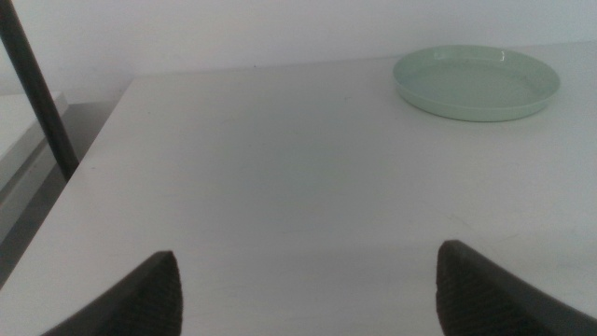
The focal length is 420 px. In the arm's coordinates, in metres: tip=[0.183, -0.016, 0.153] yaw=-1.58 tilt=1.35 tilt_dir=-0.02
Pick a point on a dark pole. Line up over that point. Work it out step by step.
Dark pole: pixel (38, 89)
Going straight down, the gripper lands: below the picture
Offset right in the picture ~ -0.228 m
Offset up in the picture ~ 0.269 m
Picture right, in the arm's axes = (cos(yaw), sin(yaw)) = (cos(-1.58), sin(-1.58)) = (-0.009, -1.000)
Picture up, in the arm's axes = (-sin(yaw), cos(yaw)) = (1.000, -0.009)
Move = offset right * picture right + offset up * picture up = -0.228 * (-0.009, -1.000) + 0.269 * (1.000, -0.009) = (0.271, 0.226) m
Target = tip + move = (0.183, -0.016) + (0.271, 0.226) = (0.454, 0.210) m
Length of the move = sqrt(0.271**2 + 0.226**2) = 0.353 m
Lined up already (within 0.02 m)? 0.353 >= 0.02, so no
